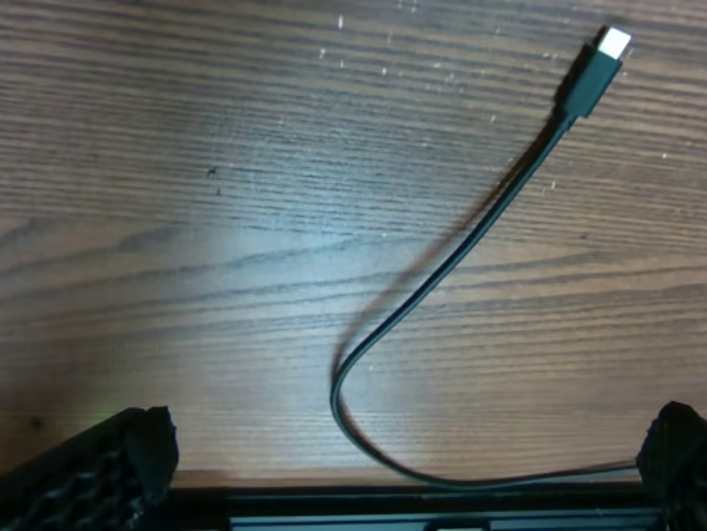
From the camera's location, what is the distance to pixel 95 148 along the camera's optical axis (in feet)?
0.565

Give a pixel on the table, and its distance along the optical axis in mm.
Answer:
(140,176), 179 mm

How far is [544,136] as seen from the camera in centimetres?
16.8

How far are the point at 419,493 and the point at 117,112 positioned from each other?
0.286 m

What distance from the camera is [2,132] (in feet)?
0.555

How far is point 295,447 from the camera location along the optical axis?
0.958 feet

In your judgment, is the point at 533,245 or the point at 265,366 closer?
the point at 533,245

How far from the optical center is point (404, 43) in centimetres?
15.0

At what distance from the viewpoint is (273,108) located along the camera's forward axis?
163 mm

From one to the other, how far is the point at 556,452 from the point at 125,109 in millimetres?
306

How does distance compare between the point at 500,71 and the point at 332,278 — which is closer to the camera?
the point at 500,71

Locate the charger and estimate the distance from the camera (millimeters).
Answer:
(592,81), 151 millimeters

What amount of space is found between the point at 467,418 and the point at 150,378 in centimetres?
17.5

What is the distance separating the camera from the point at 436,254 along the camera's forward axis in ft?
0.662

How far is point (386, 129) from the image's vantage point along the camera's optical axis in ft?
0.549

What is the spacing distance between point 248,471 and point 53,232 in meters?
0.189

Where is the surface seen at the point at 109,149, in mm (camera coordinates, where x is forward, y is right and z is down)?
(173, -84, -40)

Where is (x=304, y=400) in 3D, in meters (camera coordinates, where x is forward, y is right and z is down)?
(0.263, -0.026, 0.073)

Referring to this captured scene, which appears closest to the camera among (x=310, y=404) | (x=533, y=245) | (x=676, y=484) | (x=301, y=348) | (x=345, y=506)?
(x=676, y=484)
